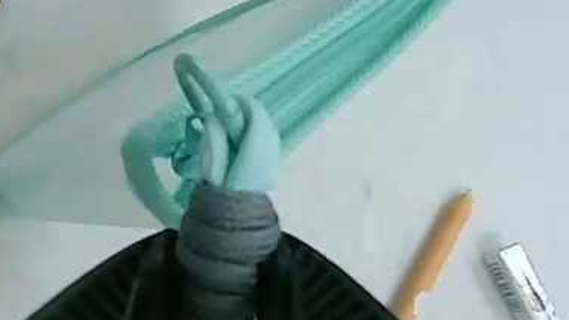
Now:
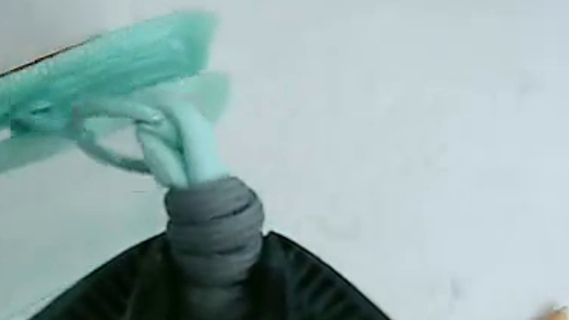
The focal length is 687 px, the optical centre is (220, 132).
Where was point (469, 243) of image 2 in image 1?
[375, 142]
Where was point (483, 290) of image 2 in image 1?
[392, 184]
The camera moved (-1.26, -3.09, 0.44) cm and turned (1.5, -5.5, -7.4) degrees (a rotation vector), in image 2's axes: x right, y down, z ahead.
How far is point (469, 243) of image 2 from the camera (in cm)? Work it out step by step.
In image 1: (375, 142)
Lens distortion: small
Without the rotation = (375, 142) rotated by (-1.5, 5.5, 7.4) degrees = (442, 185)
Disparity in y = 185 - 243 = -58 px
Pixels from centre = 185 - 132 = 53 px
Depth = (focal length * move down - pixels from centre * move ahead) / disparity = (687 * (-3.09) - 53 * 0.44) / (-58) = (-2122.83 - 23.32) / (-58) = -2146.15 / (-58) = 37.0 cm
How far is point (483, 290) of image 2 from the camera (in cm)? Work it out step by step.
In image 1: (392, 184)
Lens distortion: small
Without the rotation = (392, 184) rotated by (-1.5, 5.5, 7.4) degrees = (455, 231)
Disparity in y = 231 - 290 = -59 px
Pixels from centre = 231 - 132 = 99 px
Depth = (focal length * move down - pixels from centre * move ahead) / disparity = (687 * (-3.09) - 99 * 0.44) / (-59) = (-2122.83 - 43.56) / (-59) = -2166.39 / (-59) = 36.7 cm
